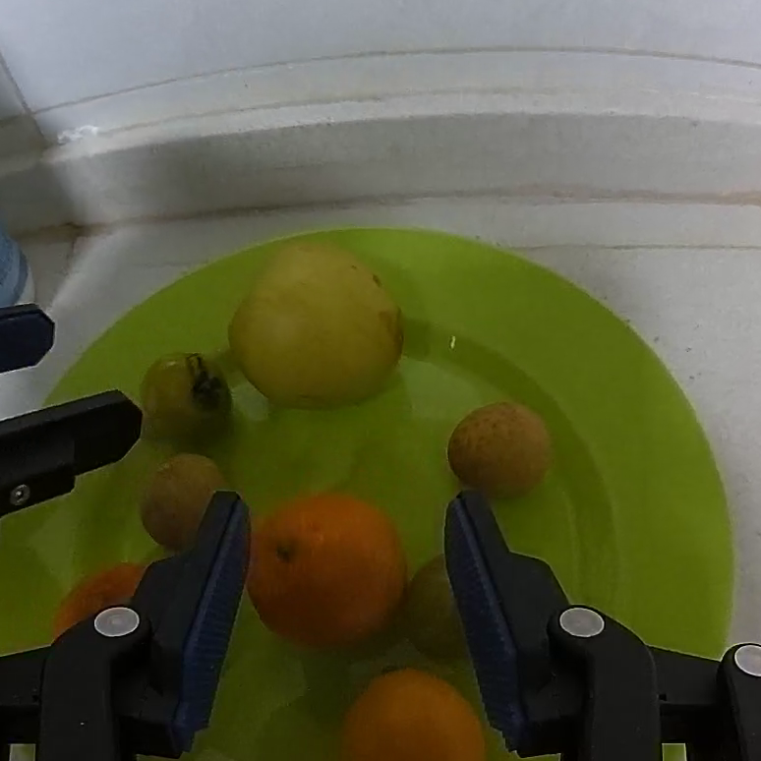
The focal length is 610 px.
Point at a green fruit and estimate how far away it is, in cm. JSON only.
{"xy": [319, 330], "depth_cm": 16.4}
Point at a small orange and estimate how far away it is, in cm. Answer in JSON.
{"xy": [412, 739], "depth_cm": 11.0}
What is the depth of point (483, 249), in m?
0.20
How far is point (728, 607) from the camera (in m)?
0.12
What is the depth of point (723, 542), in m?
0.13
